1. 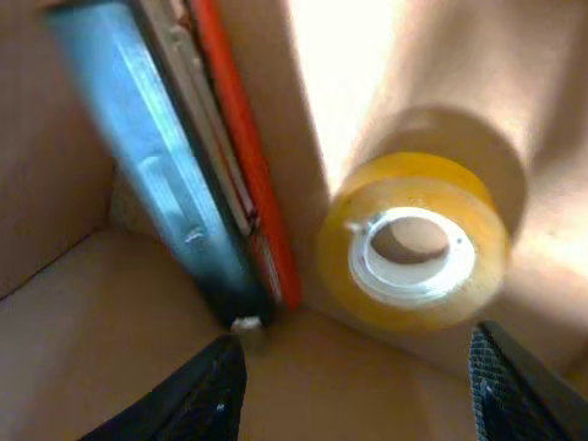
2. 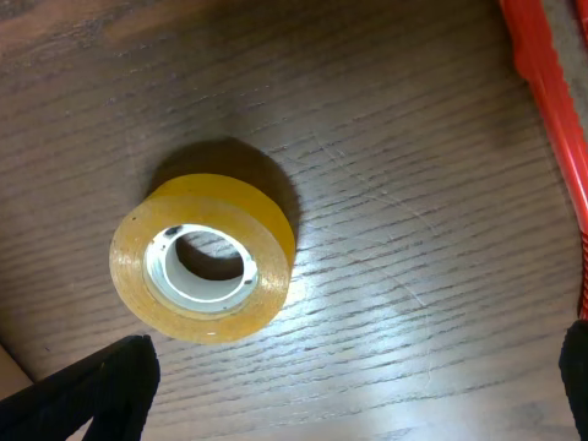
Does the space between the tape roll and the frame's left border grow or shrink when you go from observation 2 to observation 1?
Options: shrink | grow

grow

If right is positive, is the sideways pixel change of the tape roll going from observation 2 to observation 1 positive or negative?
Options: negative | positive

positive

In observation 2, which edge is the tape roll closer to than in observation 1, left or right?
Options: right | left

left

